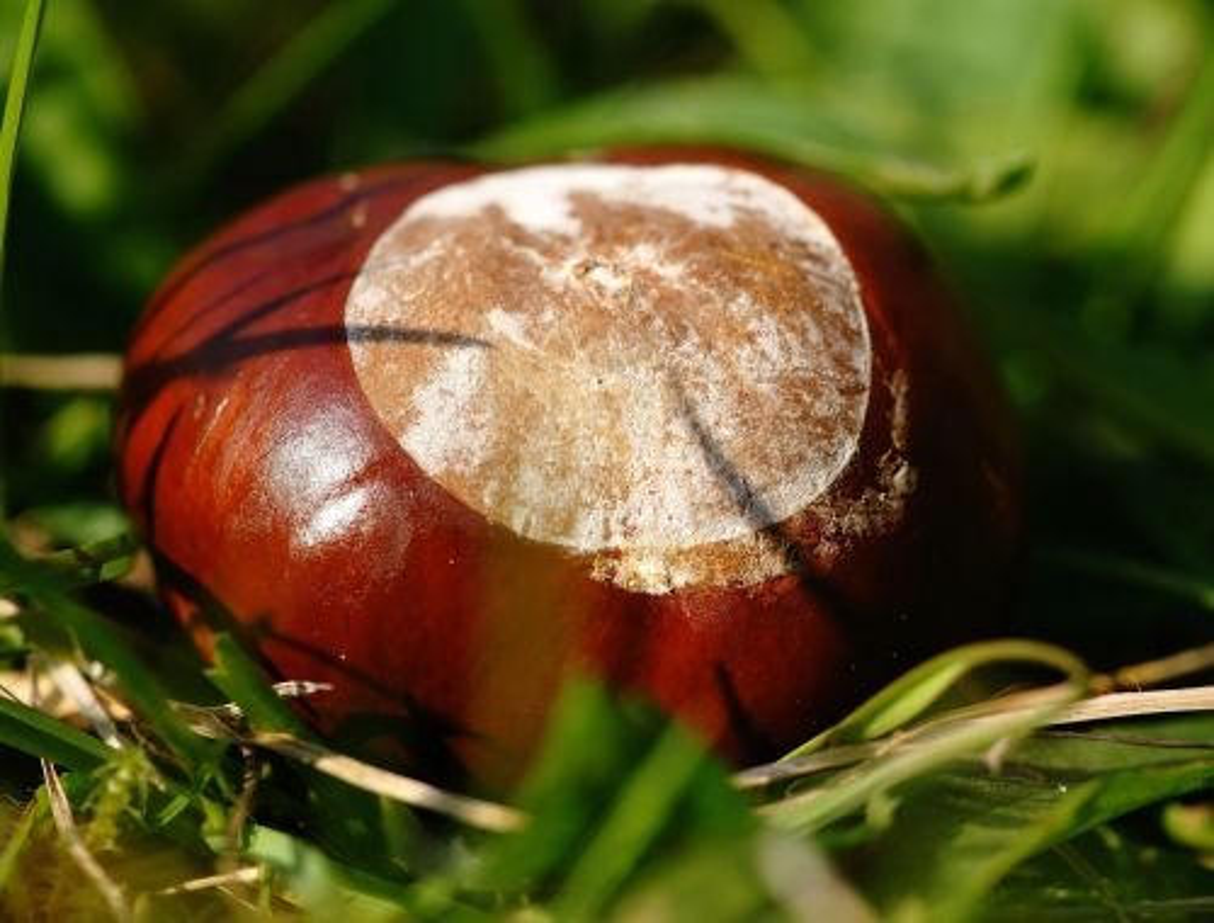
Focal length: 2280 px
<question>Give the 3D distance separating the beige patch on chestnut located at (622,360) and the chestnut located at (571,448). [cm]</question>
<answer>0.4 centimetres</answer>
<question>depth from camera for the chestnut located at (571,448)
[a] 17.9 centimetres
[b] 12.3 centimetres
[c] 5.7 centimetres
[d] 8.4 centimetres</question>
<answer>[d]</answer>
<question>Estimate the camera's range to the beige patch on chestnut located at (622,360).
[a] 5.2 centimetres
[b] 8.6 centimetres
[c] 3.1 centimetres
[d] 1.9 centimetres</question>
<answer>[b]</answer>
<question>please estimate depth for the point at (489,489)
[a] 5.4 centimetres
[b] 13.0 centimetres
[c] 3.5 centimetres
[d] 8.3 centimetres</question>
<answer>[d]</answer>
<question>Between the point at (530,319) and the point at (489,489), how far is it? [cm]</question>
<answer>0.7 centimetres</answer>
